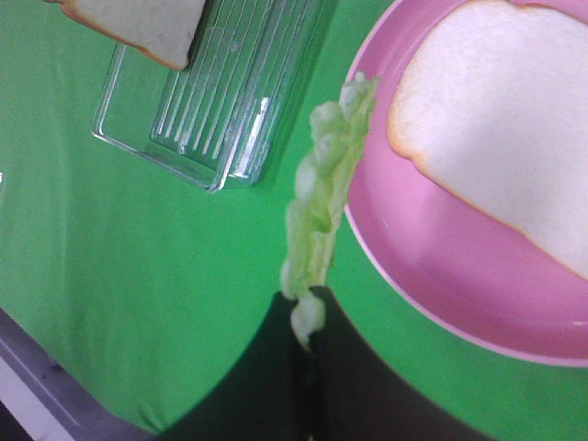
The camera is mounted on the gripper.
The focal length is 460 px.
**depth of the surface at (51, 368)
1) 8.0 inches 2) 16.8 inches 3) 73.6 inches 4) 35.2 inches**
2) 16.8 inches

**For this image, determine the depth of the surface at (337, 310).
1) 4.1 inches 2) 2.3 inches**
1) 4.1 inches

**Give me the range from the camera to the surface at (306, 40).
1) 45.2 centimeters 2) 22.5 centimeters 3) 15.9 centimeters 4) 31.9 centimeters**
4) 31.9 centimeters

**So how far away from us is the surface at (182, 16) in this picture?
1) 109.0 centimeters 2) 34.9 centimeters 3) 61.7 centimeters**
2) 34.9 centimeters

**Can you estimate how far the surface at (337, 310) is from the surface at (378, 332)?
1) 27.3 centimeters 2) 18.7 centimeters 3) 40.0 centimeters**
2) 18.7 centimeters

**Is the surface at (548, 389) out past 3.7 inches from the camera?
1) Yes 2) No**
1) Yes

